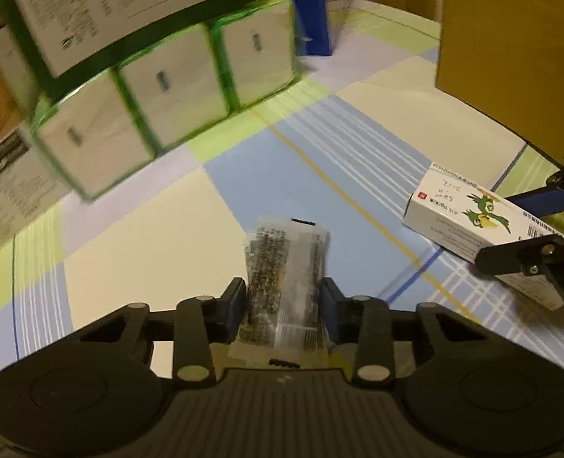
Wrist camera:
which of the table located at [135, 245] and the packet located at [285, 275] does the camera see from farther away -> I think the table.
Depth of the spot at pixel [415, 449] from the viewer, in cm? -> The spot at pixel [415, 449] sits about 3.9 cm away.
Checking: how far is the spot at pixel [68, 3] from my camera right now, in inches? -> Somewhere near 5.1 in.
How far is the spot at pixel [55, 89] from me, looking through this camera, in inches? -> Somewhere near 6.6 in.
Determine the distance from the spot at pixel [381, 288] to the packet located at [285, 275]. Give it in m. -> Straight line: 0.060 m.
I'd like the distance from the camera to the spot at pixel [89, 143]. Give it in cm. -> That's 21.1 cm.
